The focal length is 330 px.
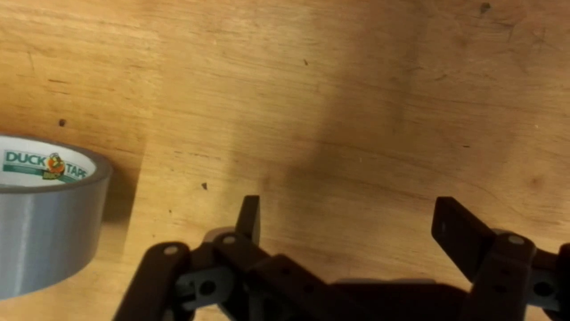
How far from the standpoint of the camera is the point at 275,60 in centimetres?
18.7

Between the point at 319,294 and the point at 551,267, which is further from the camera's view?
the point at 551,267

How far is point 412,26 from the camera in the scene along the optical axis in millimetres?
181

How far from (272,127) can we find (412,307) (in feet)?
0.42

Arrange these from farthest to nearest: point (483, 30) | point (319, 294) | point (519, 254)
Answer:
point (483, 30), point (519, 254), point (319, 294)

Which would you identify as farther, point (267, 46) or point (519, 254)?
point (267, 46)

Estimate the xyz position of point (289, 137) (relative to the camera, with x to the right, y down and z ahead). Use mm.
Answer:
(2, -15, 195)

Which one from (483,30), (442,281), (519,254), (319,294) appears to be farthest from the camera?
(442,281)

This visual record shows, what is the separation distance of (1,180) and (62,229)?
75 mm

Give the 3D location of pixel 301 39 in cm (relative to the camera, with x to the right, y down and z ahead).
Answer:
(0.9, -6.9, 18.4)

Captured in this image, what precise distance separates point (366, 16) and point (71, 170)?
189 millimetres

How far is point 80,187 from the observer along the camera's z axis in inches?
6.08

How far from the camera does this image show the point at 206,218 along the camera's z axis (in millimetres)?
206

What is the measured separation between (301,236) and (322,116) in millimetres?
76

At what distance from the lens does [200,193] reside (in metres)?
0.20

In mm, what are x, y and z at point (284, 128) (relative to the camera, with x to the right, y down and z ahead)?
(-1, -20, 194)

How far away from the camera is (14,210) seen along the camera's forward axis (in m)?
0.13

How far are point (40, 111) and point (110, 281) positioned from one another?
0.380 feet

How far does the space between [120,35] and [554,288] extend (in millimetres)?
231

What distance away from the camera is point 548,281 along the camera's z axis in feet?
0.36

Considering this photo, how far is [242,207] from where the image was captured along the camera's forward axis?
5.53 inches

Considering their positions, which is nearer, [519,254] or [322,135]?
[519,254]

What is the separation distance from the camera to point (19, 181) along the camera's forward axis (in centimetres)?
18.9
